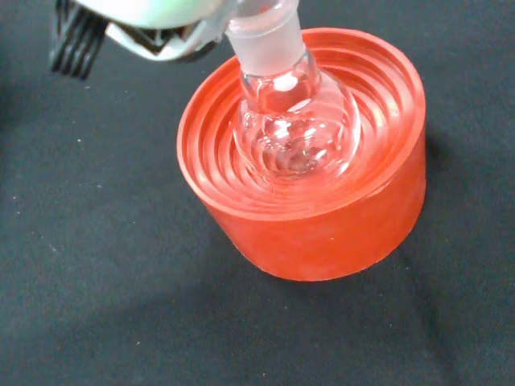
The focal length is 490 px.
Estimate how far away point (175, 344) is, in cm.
20.1
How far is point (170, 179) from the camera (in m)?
0.253
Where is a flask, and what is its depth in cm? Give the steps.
Pixel: (297, 121)
Edge pixels: (243, 96), (348, 89)
Size in pixels = √((348 − 243)² + (96 − 89)²) = 105 px
Actual size ≈ 3.9 cm
Depth = focal length × actual size / size in pixels = 490 × 3.9 / 105 = 18.2 cm
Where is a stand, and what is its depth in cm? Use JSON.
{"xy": [322, 218], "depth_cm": 16.0}
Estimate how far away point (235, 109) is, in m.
0.213
